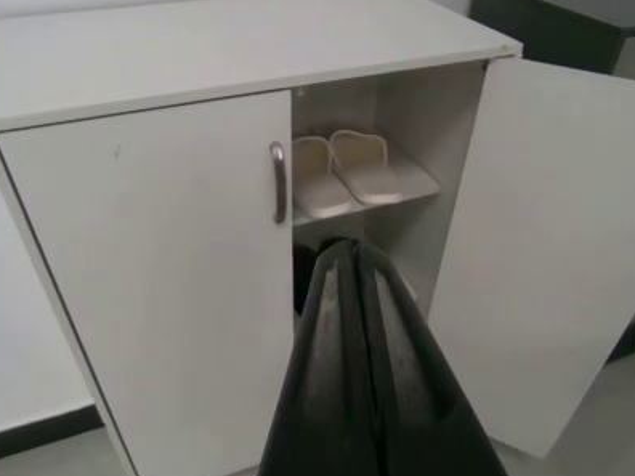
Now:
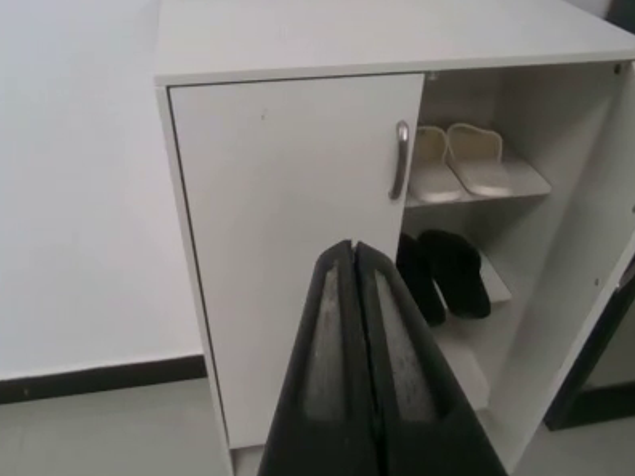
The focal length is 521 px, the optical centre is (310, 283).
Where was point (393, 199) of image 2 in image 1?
[278, 222]
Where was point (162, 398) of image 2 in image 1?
[70, 453]
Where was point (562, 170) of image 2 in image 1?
[447, 168]
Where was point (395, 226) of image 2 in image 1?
[286, 247]
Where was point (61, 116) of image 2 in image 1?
out of view
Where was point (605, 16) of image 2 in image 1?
[468, 14]
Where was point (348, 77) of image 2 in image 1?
[207, 101]
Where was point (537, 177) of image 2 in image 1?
[426, 177]
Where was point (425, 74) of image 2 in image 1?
[292, 90]
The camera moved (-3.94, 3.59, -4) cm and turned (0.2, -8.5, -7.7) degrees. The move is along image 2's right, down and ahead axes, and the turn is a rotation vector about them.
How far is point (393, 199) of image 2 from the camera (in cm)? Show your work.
Match in image 1: (278, 222)
Lens distortion: small
Corrected for the turn = (278, 222) rotated by (-0.2, 8.5, 7.7) degrees = (364, 225)
Shift in x = 364 - 393 = -29 px
Pixels from centre = 364 - 310 = 54 px
Depth = (focal length * move right - pixels from centre * move ahead) / shift = (521 * (-3.94) - 54 * (-4)) / (-29) = (-2052.74 - (-216)) / (-29) = -1836.74 / (-29) = 63.3 cm
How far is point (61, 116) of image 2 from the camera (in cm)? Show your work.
Match in image 1: out of view, so can't triangulate
Estimated depth: about 73.9 cm
